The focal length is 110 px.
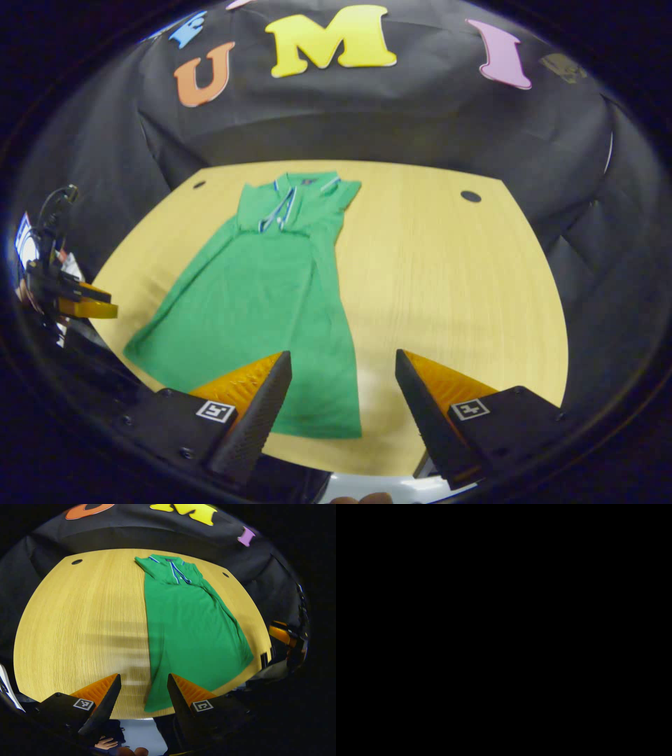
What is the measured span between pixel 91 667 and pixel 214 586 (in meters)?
0.508

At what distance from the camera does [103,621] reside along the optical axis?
20.4 centimetres

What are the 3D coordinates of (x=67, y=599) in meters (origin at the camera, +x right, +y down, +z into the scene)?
(-0.258, -0.096, 0.196)

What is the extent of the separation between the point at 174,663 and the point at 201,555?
0.736 metres

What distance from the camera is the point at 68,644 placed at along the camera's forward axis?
6.13 inches

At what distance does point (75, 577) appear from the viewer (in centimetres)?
24.3

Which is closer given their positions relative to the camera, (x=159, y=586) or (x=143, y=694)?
(x=143, y=694)

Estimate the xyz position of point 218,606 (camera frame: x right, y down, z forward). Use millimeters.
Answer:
(165, -83, 326)

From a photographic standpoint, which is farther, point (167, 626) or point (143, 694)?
point (167, 626)

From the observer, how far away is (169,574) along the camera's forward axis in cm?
34.5

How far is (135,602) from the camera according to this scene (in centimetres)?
25.0

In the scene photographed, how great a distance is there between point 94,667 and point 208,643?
0.820ft

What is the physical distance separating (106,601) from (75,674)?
198 mm

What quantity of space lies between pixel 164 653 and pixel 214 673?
0.134m

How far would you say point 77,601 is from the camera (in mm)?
204

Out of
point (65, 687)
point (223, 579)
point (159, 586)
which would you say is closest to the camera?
point (65, 687)

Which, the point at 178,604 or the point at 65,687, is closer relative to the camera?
the point at 65,687

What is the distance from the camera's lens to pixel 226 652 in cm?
26.3

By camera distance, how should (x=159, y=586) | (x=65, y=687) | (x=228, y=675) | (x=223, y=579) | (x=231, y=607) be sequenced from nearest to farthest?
(x=65, y=687)
(x=228, y=675)
(x=159, y=586)
(x=231, y=607)
(x=223, y=579)

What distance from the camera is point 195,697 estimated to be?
3.44 inches

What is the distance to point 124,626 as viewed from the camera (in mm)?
214

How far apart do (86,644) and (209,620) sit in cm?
29.9

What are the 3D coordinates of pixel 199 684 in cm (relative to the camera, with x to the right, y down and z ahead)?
(7.3, 13.0, 20.7)
